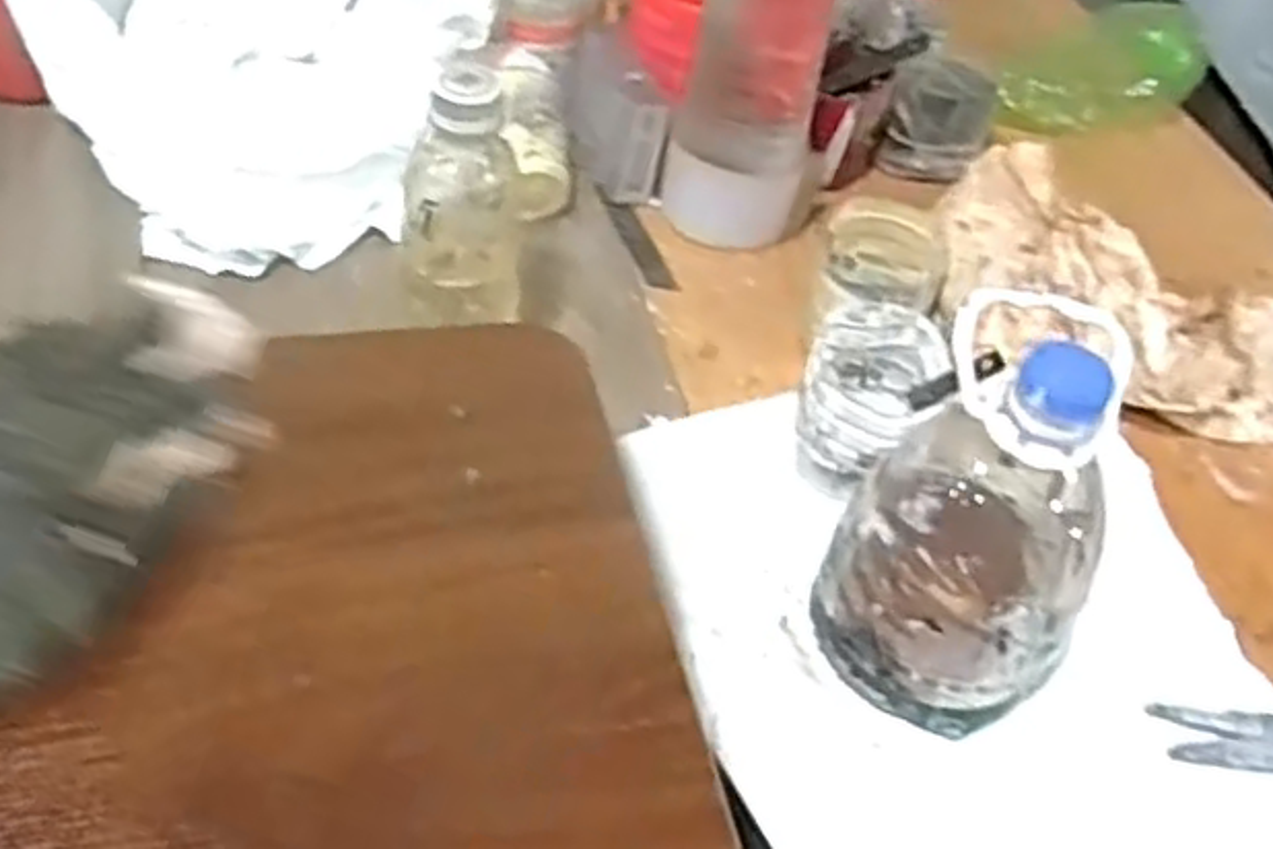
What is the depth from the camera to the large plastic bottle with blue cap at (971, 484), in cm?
48.0
